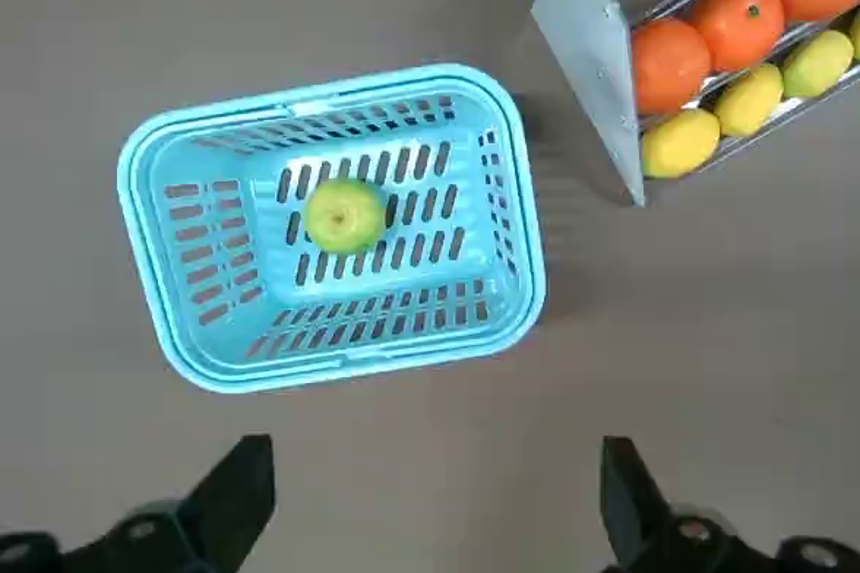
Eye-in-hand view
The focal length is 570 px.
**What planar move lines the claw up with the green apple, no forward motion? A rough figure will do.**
left 5 in; up 2 in

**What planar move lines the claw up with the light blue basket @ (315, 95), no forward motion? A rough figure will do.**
left 5 in; up 6 in

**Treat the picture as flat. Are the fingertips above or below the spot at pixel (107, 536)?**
above

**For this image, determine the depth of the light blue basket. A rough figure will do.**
17 in

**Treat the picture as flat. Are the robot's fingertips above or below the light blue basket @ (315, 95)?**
below

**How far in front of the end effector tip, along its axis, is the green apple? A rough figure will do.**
16 in

